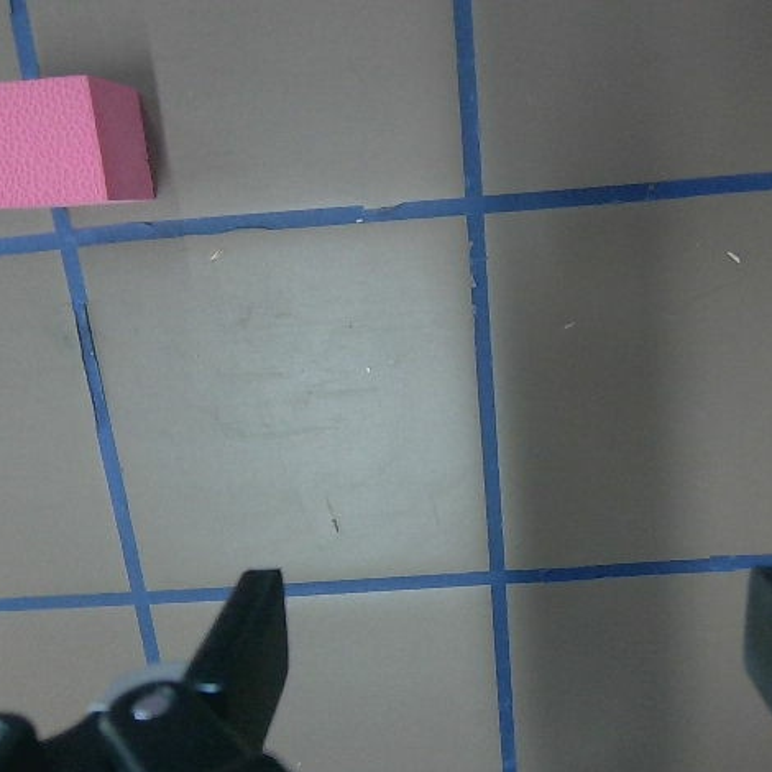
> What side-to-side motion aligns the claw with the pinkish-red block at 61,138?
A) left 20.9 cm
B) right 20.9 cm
A
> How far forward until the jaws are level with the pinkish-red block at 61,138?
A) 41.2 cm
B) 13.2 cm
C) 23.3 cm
C
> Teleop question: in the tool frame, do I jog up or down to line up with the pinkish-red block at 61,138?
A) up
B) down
A
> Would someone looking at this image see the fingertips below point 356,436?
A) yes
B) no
A
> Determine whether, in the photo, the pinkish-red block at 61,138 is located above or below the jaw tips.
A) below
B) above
B
